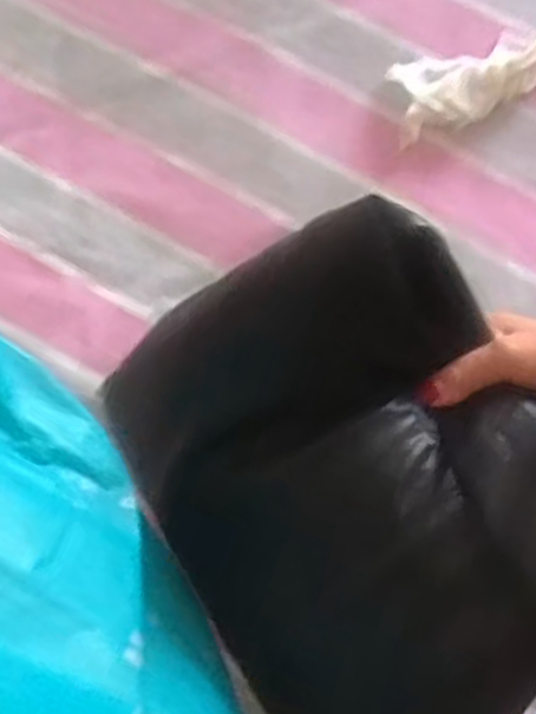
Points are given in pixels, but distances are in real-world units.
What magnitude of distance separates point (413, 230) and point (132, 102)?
0.38m

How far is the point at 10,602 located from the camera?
15.26 inches

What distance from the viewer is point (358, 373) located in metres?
0.55

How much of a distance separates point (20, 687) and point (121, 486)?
0.16m

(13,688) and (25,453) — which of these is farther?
(25,453)

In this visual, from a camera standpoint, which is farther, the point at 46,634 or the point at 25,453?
the point at 25,453

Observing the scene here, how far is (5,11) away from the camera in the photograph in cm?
81.2

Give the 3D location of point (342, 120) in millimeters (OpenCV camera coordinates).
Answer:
(64, -201, 760)

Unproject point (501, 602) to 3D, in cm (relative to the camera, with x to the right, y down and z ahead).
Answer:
(13.3, 14.0, 49.8)

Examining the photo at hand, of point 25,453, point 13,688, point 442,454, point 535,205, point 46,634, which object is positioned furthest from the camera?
point 535,205

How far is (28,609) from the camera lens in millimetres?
392

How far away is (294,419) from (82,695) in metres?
0.22

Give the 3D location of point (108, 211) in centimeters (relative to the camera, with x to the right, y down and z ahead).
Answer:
(-13.3, -12.1, 75.0)

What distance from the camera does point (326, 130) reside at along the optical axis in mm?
756

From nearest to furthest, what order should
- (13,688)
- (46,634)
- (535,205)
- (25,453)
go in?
(13,688) < (46,634) < (25,453) < (535,205)

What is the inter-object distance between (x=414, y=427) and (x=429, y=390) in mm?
28

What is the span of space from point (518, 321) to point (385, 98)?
0.994ft

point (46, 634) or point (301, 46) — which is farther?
point (301, 46)

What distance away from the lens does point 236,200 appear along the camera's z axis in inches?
29.71

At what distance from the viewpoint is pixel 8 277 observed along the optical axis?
0.73m

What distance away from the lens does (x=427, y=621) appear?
51.5 centimetres

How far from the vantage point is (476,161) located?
2.481ft
